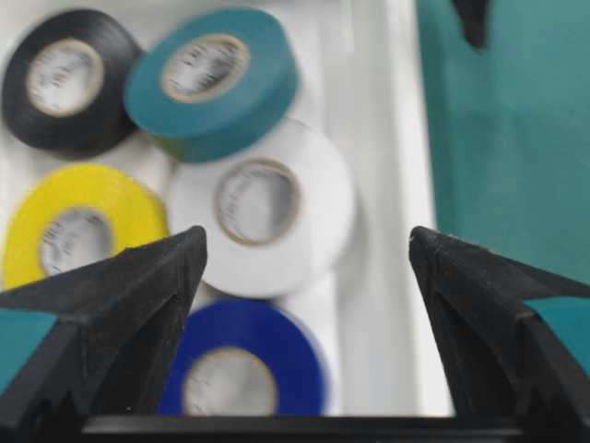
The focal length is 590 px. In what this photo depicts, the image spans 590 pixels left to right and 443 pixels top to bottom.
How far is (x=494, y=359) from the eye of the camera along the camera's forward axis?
0.420 ft

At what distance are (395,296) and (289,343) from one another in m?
0.04

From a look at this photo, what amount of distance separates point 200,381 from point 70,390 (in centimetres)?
15.2

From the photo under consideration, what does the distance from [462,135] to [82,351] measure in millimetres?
196

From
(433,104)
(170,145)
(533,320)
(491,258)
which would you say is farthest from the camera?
(433,104)

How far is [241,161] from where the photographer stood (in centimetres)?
24.2

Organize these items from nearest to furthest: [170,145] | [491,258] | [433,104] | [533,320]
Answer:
[533,320] → [491,258] → [170,145] → [433,104]

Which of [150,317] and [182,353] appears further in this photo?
[182,353]

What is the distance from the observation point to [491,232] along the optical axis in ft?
0.78

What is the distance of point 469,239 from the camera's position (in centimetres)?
23.9

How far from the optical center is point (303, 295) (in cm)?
24.8

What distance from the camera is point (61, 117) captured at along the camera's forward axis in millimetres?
265

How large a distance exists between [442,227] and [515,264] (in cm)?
11.9

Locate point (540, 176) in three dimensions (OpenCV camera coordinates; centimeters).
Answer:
(10.4, -1.7, 23.7)

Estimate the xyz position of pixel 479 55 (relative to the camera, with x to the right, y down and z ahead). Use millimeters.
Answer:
(84, -70, 252)

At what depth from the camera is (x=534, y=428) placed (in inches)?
3.62

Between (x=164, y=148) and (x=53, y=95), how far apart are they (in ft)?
0.24

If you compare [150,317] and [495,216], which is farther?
[495,216]

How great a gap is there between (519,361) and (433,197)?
0.15m

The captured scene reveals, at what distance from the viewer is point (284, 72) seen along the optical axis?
0.23 meters

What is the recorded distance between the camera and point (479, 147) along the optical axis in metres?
0.24

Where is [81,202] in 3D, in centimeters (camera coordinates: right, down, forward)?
(-8.9, -0.7, 25.6)

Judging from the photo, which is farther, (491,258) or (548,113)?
(548,113)
